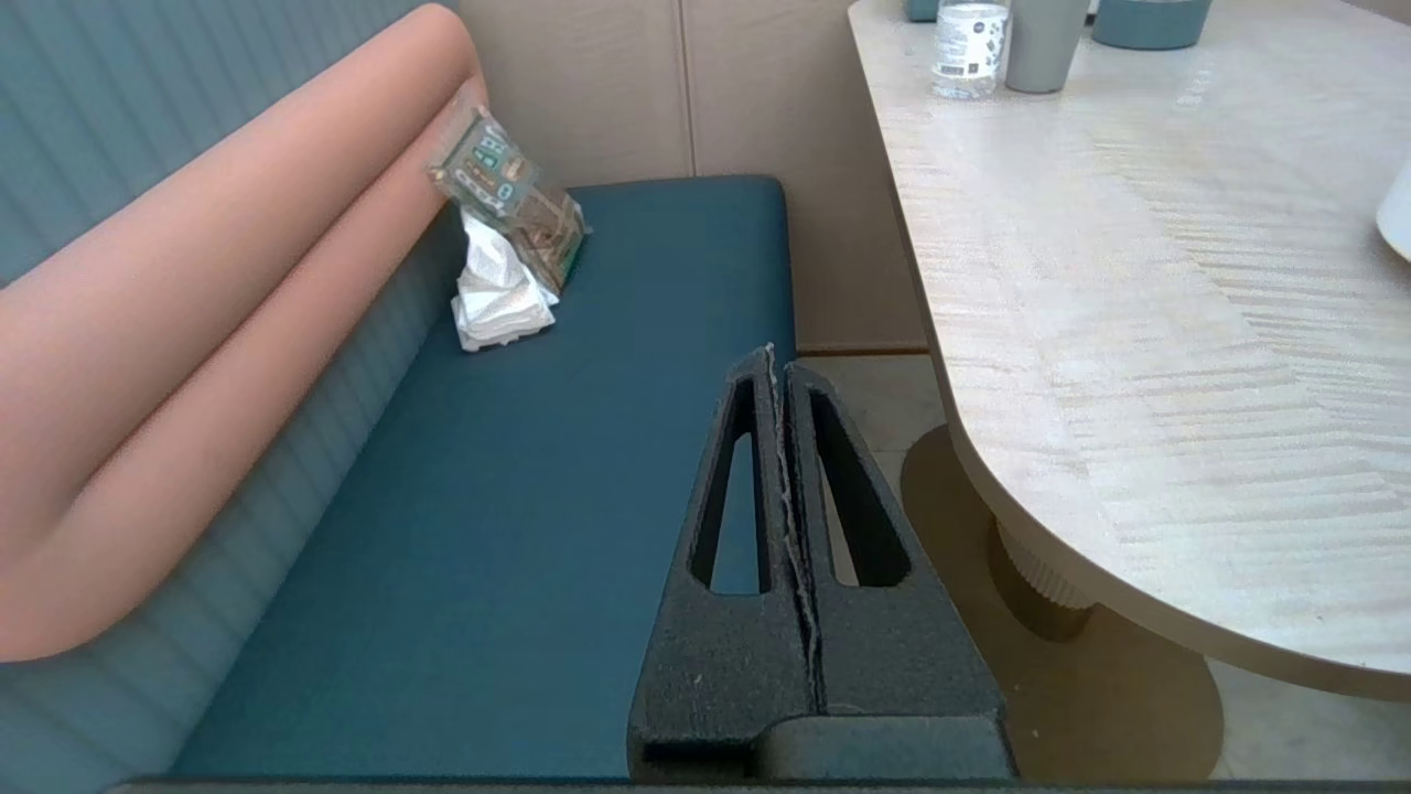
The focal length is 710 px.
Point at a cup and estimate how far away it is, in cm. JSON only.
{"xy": [1045, 53], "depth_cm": 75.0}
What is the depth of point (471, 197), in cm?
103.7
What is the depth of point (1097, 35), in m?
0.909
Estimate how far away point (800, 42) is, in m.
1.325
